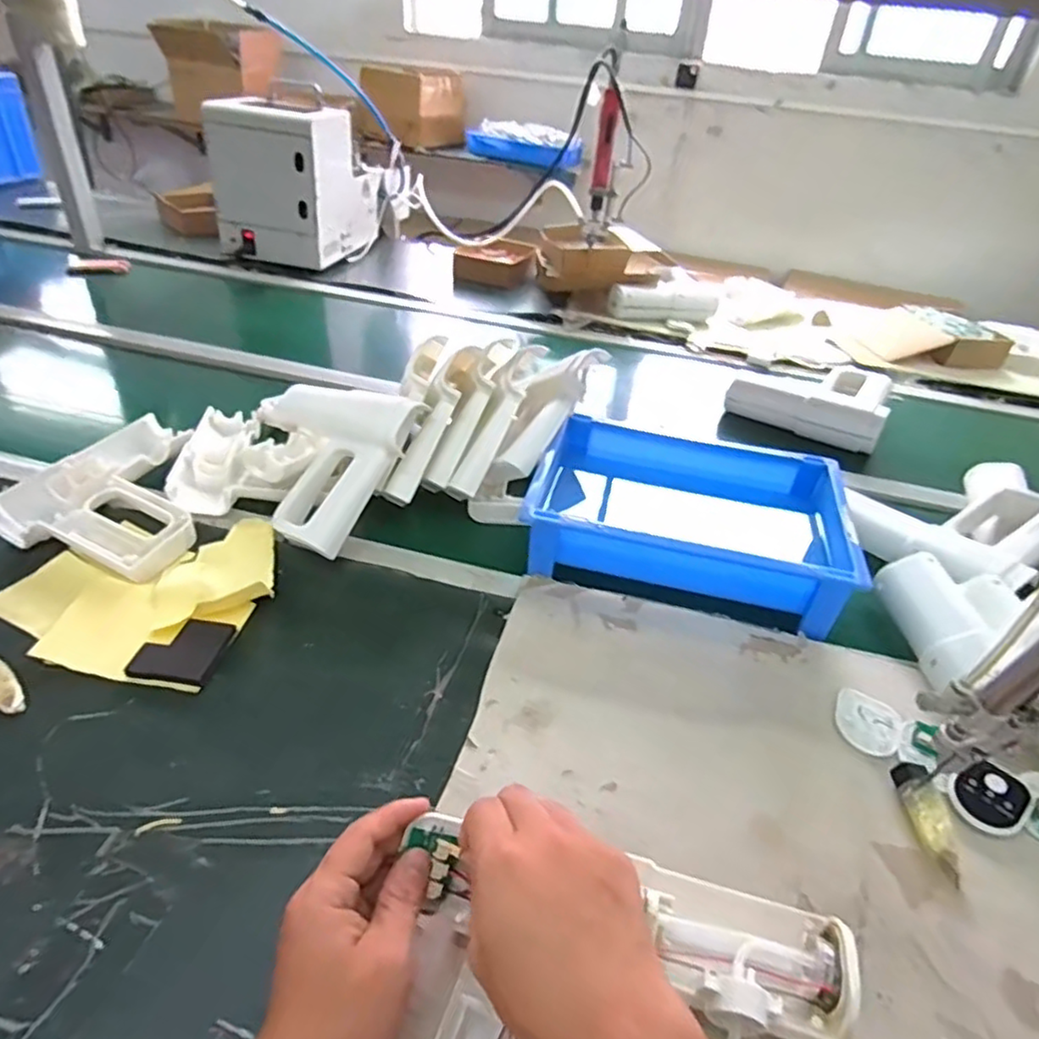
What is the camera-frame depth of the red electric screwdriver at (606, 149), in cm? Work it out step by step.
Opposite edges: (613, 88), (597, 212)
True size parallel to the image plane ≈ 22.9 cm
Apparent size = √((613 - 597)² + (212 - 88)²) = 125 px
Focal length ≈ 670 px
Distance from the camera = focal length × true size / apparent size = 670 × 22.9 / 125 = 122.7 cm
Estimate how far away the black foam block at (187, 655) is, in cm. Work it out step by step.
Opposite edges: (126, 673), (235, 628)
True size parallel to the image plane ≈ 9.4 cm
Apparent size = √((235 - 126)² + (673 - 628)²) = 118 px
Distance from the camera = focal length × true size / apparent size = 670 × 9.4 / 118 = 53.4 cm
